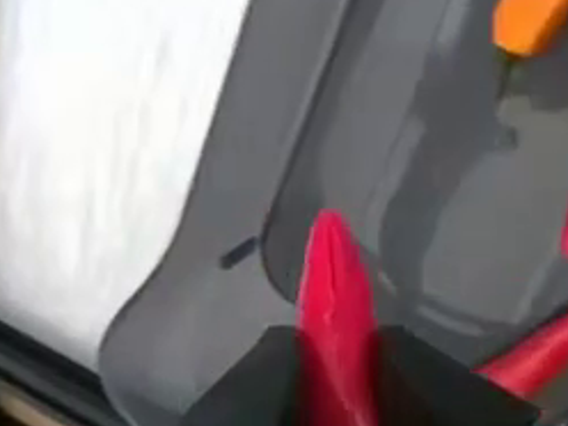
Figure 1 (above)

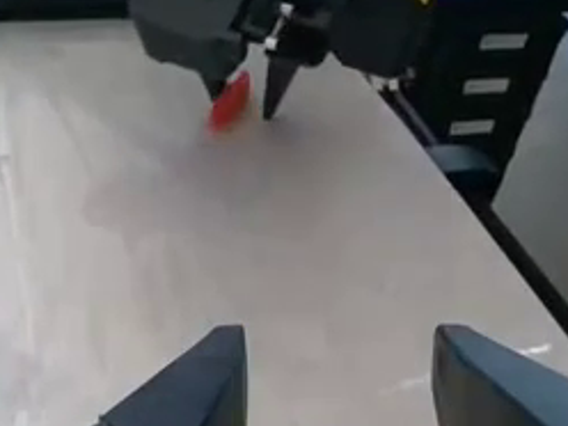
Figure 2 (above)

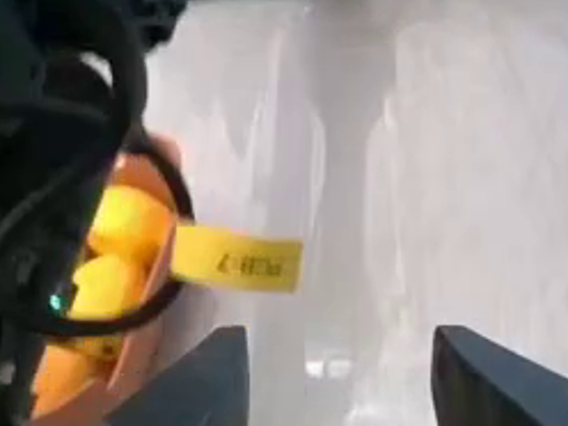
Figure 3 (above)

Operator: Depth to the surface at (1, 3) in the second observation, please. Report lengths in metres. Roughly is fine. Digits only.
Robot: 0.50
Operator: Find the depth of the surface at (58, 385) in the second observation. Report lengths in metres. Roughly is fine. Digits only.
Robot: 0.29
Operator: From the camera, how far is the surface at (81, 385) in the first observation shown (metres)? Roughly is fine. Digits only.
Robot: 0.32
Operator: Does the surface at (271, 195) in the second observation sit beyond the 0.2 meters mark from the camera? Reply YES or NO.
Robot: YES
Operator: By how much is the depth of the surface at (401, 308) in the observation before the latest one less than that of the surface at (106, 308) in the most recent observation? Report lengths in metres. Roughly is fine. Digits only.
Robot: 0.06
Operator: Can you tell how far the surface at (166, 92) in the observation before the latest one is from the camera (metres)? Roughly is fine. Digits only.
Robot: 0.46
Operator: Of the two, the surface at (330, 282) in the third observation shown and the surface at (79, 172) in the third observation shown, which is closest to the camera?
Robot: surface at (79, 172) in the third observation shown
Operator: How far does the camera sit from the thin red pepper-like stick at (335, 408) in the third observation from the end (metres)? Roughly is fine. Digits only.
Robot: 0.09
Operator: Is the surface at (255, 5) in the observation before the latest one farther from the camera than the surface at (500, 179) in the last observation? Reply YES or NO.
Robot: NO
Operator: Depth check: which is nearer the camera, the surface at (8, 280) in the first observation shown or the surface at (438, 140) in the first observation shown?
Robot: surface at (438, 140) in the first observation shown
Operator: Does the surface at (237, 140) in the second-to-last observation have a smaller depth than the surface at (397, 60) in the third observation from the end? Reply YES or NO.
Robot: NO
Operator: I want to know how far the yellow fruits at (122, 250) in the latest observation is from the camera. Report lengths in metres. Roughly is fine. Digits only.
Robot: 0.45
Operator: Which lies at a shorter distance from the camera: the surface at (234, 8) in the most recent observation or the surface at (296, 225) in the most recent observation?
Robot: surface at (296, 225) in the most recent observation
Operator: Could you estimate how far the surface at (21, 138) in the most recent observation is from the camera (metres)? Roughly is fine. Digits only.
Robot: 0.21
